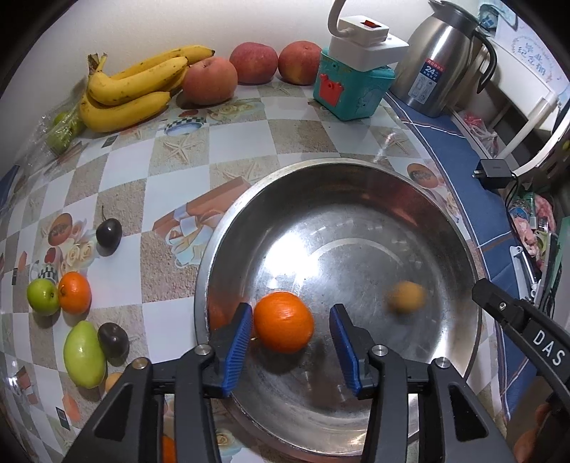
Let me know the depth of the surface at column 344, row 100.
8 in

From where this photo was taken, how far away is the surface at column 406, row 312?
6 in

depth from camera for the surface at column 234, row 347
3 in

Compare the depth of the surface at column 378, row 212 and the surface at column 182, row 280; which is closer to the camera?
The surface at column 182, row 280

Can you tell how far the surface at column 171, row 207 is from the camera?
7 in

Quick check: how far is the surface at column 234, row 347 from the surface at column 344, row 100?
11 in

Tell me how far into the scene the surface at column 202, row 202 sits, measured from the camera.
7 in

